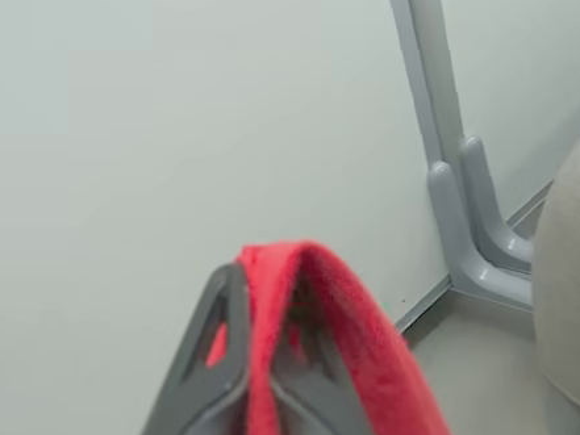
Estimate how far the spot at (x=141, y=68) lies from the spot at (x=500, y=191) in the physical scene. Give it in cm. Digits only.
57.6
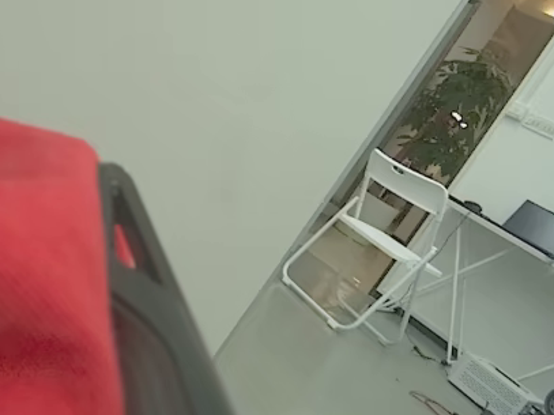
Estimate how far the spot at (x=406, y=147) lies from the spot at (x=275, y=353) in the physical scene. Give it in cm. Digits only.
195.5
